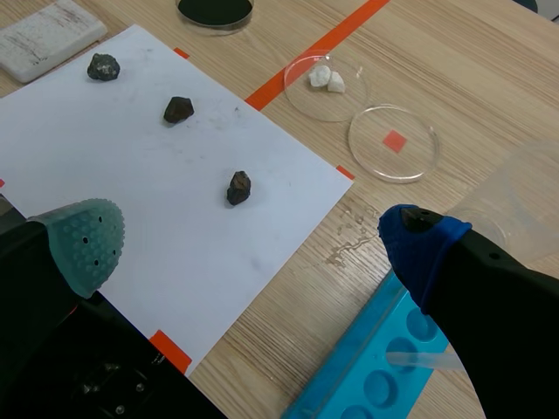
Question: Now determine: point (142, 190) or point (483, 114), which is farther from the camera?
Answer: point (483, 114)

Question: Find the distance between point (361, 78) and the camera. [centimeters] No need to be exact. Number only.
Answer: 38

Question: Which is further into the scene, the white paper near (175, 167) or point (354, 381)?
Answer: white paper near (175, 167)

Question: Work out how far point (507, 22) is from the camera's viewpoint. [centimeters] No need to be exact. Number only.
Answer: 45

Question: Guess how far point (223, 250) is from the lens. [centimeters] No need to be exact. Number only.
Answer: 28

Question: Say the depth of point (302, 105). [centimeters] No need to be exact. Number only.
Answer: 35

